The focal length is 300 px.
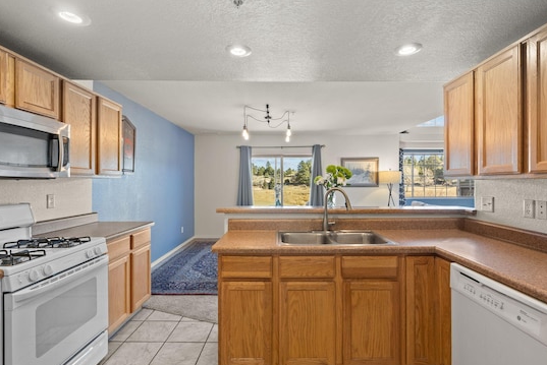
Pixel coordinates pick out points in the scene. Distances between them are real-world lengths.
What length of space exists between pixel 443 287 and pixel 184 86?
10.5 ft

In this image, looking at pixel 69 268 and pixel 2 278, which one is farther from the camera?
pixel 69 268

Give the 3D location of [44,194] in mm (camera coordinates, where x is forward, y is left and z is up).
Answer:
(2483, 1847, -101)

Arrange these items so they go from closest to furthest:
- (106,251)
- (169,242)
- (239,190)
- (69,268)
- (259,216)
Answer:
(69,268), (106,251), (259,216), (169,242), (239,190)

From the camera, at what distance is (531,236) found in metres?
1.82

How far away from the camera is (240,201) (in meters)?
6.74

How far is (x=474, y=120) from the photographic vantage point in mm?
1922

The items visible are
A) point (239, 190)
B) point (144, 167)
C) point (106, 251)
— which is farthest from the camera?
point (239, 190)

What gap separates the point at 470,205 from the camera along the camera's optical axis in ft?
22.8

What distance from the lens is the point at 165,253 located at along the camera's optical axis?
5.03 m

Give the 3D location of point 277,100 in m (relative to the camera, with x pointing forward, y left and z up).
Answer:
(4.13, -0.06, 1.12)

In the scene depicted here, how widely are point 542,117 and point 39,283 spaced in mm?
2635

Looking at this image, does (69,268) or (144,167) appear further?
(144,167)

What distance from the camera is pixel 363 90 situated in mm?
3753

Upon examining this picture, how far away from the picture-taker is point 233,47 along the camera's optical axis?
206 cm

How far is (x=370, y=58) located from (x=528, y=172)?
4.13ft

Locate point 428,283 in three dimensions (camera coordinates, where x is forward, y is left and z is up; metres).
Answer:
(1.87, -0.98, -0.64)

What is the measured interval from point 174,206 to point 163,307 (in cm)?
275

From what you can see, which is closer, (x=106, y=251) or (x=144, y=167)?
(x=106, y=251)

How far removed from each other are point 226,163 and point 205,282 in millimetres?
3491

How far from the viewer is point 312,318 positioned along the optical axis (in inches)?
74.6

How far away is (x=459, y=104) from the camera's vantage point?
2045 mm

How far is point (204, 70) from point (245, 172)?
436 centimetres
